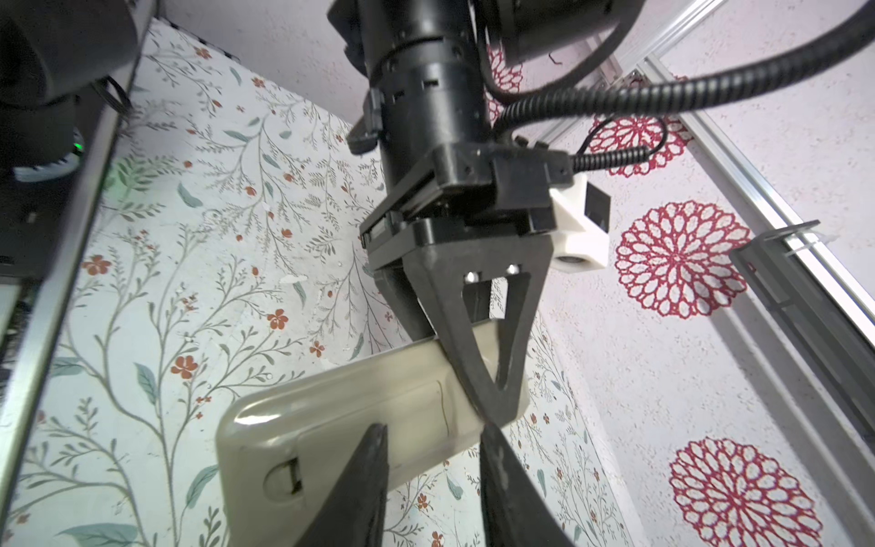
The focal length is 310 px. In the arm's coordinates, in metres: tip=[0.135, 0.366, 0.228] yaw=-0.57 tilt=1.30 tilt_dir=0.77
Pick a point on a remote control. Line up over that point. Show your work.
Remote control: pixel (331, 407)
Where the gripper would land: (239, 515)
Gap right in the picture ≈ -0.023 m (as if seen from straight overhead; perspective puts the point's pixel right of the landing spot)
Gap up in the picture ≈ 0.013 m
Picture right, in the arm's axes = (cos(yaw), sin(yaw)) = (cos(-0.57), sin(-0.57)) = (0.842, -0.540)
Picture up, in the arm's axes = (-sin(yaw), cos(yaw)) = (0.540, 0.842)
Move = gap right × picture right + gap up × picture up = -0.023 × (0.842, -0.540) + 0.013 × (0.540, 0.842) = (-0.012, 0.023) m
Target = tip + move = (0.135, 0.366) + (-0.012, 0.023) = (0.123, 0.389) m
Length of the move = √((-0.012)² + 0.023²) = 0.026 m
Lined up already (within 0.02 m)? 0.026 ≥ 0.02, so no
